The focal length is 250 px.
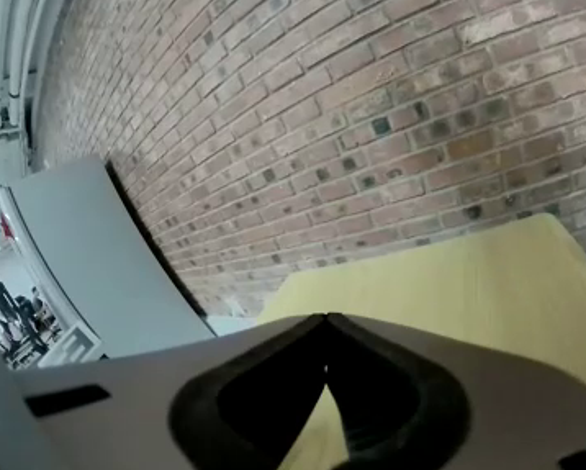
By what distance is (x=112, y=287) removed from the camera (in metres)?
1.129

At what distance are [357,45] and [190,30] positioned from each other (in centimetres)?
55.4

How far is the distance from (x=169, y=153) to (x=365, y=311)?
0.941 metres

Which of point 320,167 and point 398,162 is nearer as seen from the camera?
point 398,162

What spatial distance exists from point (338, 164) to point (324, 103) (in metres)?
0.166

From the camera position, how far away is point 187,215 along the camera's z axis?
1.089 meters

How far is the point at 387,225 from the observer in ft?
2.208

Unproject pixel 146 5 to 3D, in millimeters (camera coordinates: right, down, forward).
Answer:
(-583, -808, 617)

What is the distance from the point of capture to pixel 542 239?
0.903 feet

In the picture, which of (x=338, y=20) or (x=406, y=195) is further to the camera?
(x=406, y=195)

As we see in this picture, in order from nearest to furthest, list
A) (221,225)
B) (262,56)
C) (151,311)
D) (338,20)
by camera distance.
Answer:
(338,20) < (262,56) < (221,225) < (151,311)

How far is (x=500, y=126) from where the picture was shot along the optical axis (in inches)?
15.82

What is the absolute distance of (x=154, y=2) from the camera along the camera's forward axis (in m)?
0.597

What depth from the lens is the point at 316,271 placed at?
616mm

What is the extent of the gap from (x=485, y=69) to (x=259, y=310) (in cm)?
126.5

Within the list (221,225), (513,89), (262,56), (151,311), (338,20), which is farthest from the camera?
(151,311)

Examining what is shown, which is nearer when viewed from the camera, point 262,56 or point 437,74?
point 437,74

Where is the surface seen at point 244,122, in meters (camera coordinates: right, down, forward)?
(-0.154, -0.339, 0.699)

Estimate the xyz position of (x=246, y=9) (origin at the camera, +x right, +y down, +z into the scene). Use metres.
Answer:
(-0.148, -0.602, 0.502)

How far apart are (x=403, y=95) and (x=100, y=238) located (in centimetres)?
143.5

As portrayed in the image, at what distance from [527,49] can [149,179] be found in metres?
1.437

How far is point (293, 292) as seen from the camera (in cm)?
58.2

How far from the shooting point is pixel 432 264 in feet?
1.311
